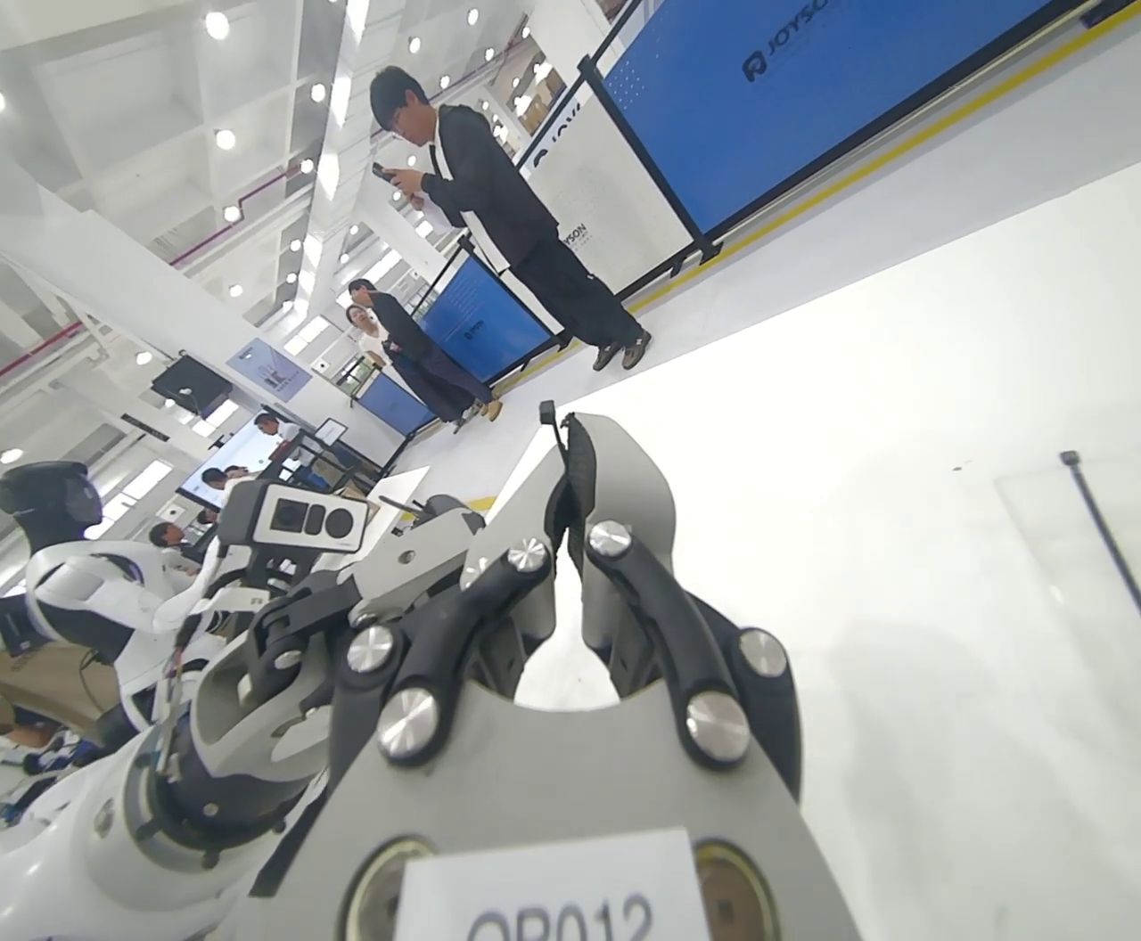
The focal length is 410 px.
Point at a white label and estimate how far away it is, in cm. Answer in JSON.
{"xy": [631, 887], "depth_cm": 4.5}
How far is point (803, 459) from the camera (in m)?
0.293
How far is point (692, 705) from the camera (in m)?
0.060
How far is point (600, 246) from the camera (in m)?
2.546
